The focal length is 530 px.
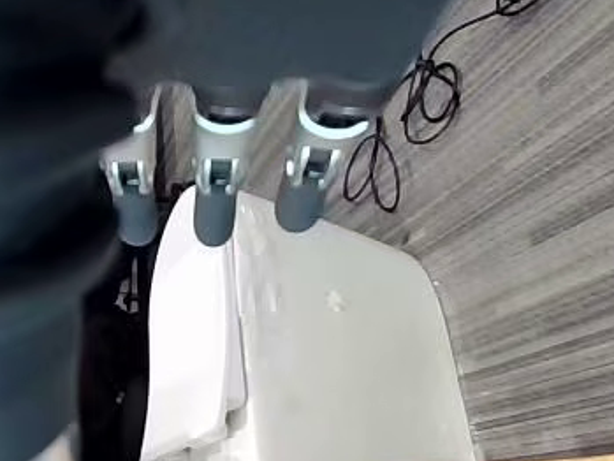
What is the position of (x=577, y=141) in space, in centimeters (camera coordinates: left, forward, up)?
(-32.7, 76.4, 10.4)

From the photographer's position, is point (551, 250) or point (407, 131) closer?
point (551, 250)

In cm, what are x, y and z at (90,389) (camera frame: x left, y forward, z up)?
(48.1, 109.9, -35.4)

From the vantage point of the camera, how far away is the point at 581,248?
0.735m

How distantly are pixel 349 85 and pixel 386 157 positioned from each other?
1.007 m

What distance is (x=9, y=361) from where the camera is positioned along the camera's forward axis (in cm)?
5.0

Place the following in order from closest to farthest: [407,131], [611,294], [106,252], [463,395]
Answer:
[106,252] → [611,294] → [463,395] → [407,131]

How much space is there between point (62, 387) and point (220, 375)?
598 mm

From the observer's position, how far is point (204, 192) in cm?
15.7

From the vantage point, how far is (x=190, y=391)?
27.64 inches

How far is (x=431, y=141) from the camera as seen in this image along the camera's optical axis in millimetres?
974

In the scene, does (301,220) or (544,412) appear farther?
(544,412)

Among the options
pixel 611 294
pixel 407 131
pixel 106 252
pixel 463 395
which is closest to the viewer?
pixel 106 252

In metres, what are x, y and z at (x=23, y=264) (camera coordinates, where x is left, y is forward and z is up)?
(0.028, 0.049, -0.003)

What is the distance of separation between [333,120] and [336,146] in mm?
15

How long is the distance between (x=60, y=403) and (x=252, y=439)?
0.590 metres

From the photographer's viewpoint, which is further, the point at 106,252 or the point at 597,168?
the point at 597,168

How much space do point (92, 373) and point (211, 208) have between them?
1104 mm

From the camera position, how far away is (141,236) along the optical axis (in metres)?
0.147

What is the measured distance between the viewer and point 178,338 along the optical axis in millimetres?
798

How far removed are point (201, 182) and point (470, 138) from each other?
2.647 feet

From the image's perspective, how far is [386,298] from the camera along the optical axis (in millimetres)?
841

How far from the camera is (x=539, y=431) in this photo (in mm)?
732
